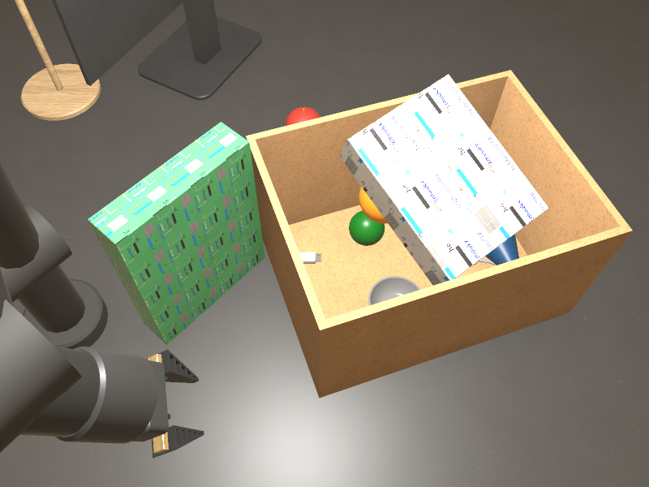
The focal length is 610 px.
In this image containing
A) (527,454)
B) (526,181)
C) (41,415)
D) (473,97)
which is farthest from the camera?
(473,97)

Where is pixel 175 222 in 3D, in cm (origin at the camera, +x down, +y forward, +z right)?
(-2.5, 72.2, -17.6)

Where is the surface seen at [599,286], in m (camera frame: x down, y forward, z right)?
(0.067, 0.944, 0.426)

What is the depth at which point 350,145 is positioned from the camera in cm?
73.0

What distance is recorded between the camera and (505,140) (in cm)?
93.7

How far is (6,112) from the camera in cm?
113.5

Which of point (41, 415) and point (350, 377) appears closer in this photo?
point (41, 415)

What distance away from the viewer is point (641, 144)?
110.8 cm

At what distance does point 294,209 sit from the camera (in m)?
0.967

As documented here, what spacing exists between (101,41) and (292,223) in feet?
1.359

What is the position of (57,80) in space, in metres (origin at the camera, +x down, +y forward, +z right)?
(-0.301, 1.129, -0.495)

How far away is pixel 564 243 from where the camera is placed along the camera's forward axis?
2.832ft

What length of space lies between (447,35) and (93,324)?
2.943ft

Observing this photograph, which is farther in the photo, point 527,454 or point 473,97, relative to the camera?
point 473,97

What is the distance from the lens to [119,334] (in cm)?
89.3

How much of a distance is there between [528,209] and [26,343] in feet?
1.872

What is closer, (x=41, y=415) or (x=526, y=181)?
(x=41, y=415)

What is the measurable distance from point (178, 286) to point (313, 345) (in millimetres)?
205

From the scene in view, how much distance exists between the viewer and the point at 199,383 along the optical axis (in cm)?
85.3

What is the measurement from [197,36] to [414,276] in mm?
612

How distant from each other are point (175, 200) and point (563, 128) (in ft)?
2.514

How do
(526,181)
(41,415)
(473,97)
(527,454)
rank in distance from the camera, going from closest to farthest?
(41,415) < (526,181) < (527,454) < (473,97)

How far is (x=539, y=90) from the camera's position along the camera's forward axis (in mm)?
1181
